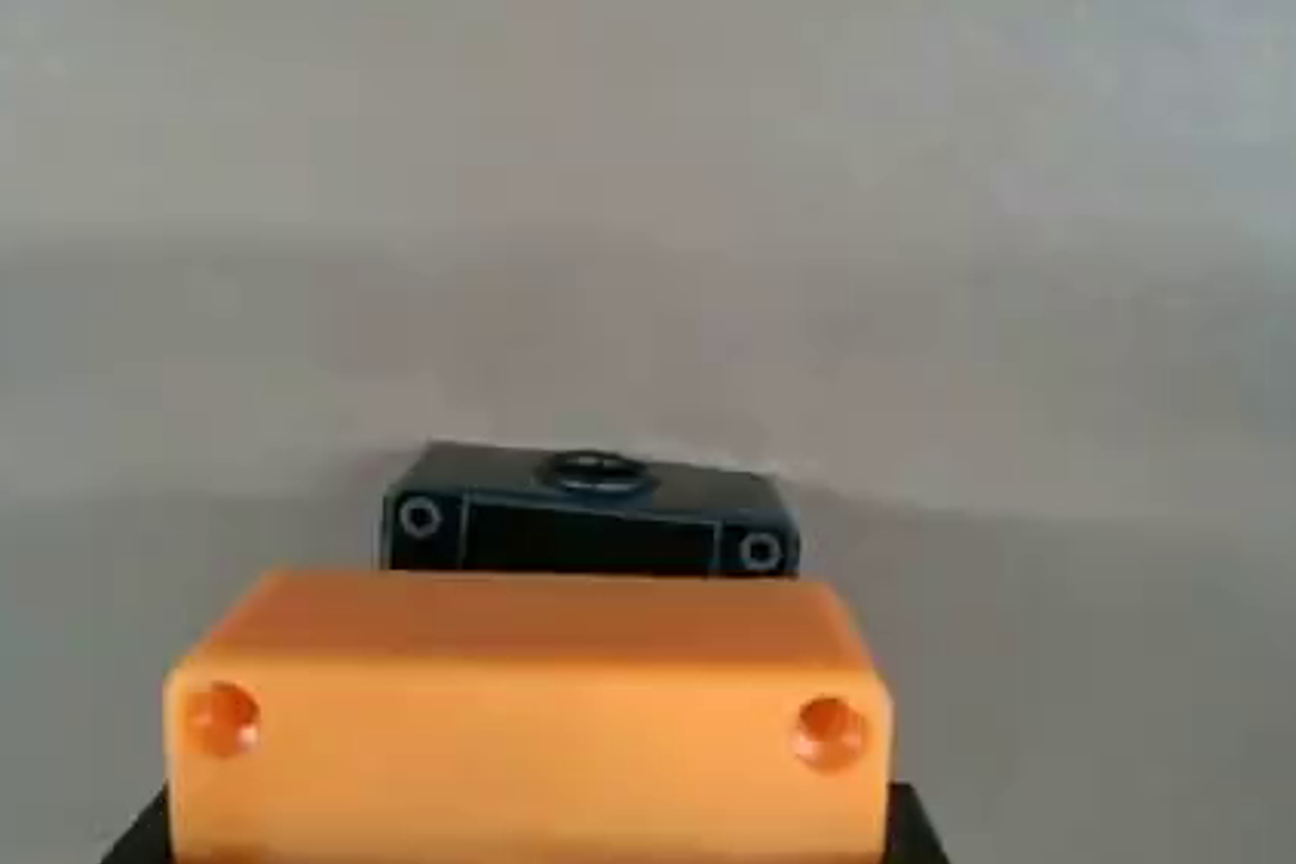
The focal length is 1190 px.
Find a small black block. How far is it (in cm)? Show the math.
Location: (589, 513)
Endpoints: (384, 506), (792, 516)
Apparent size = √((792 - 384)² + (516 - 506)²) = 408 px
Physical size ≈ 6.9 cm
Distance from the camera = focal length × physical size / apparent size = 1190 × 6.9 / 408 = 20.1 cm
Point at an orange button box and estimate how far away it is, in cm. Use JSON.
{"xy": [528, 825], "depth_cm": 12.8}
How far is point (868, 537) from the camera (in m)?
0.232
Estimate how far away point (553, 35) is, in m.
0.214
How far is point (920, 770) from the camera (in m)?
0.241
